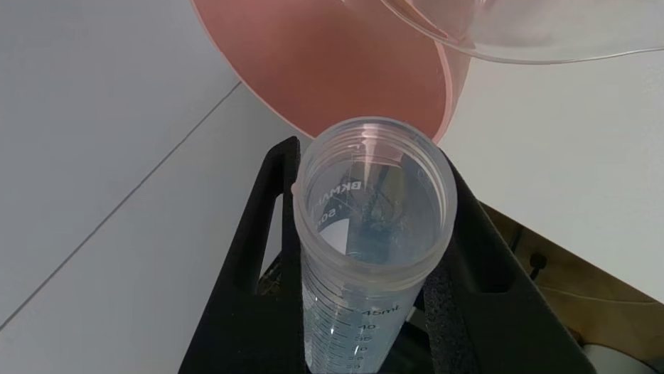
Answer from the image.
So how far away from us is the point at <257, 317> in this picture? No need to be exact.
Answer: 7 centimetres
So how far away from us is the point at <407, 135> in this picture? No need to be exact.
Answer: 10 centimetres
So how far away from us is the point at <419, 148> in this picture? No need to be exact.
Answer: 10 centimetres
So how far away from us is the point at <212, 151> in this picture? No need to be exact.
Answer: 46 centimetres
